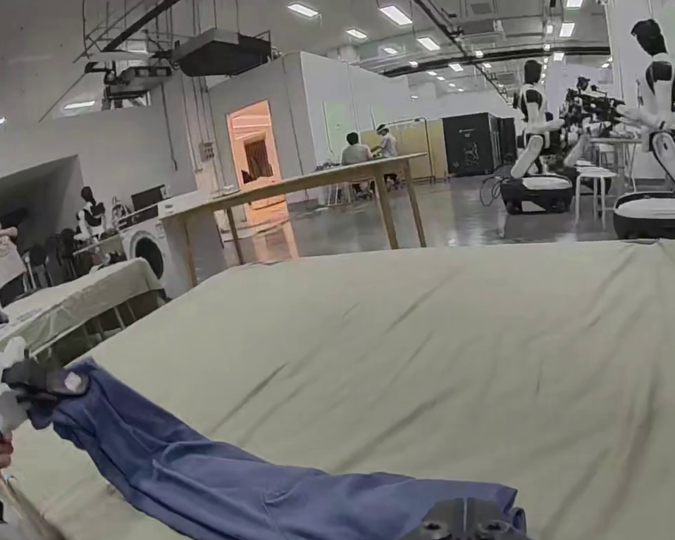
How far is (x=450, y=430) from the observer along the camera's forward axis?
0.408 m

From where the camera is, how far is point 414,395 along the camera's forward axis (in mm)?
494

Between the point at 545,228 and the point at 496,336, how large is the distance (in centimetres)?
287.3

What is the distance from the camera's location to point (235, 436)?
0.509 meters

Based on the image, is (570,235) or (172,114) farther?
(172,114)

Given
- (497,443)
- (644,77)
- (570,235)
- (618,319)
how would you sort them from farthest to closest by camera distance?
(570,235) → (644,77) → (618,319) → (497,443)

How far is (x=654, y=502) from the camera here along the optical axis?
221 mm

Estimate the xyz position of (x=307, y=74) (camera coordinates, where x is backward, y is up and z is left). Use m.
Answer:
(-7.169, 3.659, 0.763)

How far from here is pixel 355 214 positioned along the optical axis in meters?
6.185

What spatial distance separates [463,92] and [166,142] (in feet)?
20.155

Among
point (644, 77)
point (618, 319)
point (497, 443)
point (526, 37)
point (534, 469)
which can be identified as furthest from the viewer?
point (526, 37)

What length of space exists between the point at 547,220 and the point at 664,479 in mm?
3537

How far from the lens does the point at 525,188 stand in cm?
347.6

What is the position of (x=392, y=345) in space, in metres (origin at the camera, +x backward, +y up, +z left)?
(-0.645, -0.124, -0.088)

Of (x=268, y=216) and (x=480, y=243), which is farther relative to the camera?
(x=268, y=216)

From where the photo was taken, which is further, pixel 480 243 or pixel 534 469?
pixel 480 243

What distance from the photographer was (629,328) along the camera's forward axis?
49.5 centimetres

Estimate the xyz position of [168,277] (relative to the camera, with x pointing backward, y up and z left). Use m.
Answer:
(-2.994, -0.018, 1.319)

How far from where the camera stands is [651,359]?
407 mm

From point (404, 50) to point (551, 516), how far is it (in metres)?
9.145

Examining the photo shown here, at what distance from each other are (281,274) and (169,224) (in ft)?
6.099

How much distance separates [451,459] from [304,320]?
54.6 cm

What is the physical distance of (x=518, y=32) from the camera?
7.185 meters
